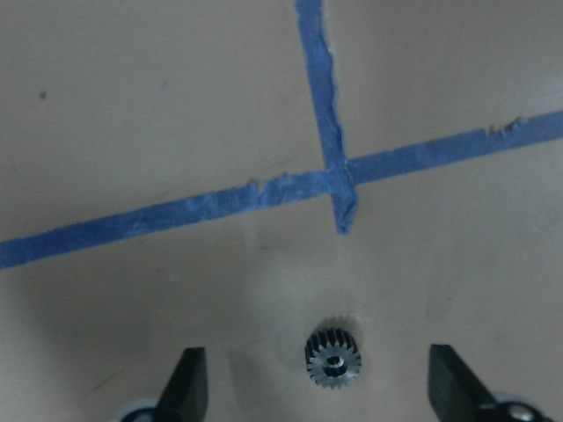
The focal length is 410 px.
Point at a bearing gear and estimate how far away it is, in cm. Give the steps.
Location: (332, 358)
Opposite edges: (329, 329), (336, 386)
Apparent size = sqrt((336 - 329)^2 + (386 - 329)^2) = 57 px
Actual size ≈ 2.2 cm
Distance = focal length * actual size / apparent size = 410 * 2.2 / 57 = 15.8 cm
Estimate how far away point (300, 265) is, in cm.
15.8
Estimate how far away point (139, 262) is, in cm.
15.5
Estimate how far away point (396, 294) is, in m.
0.163
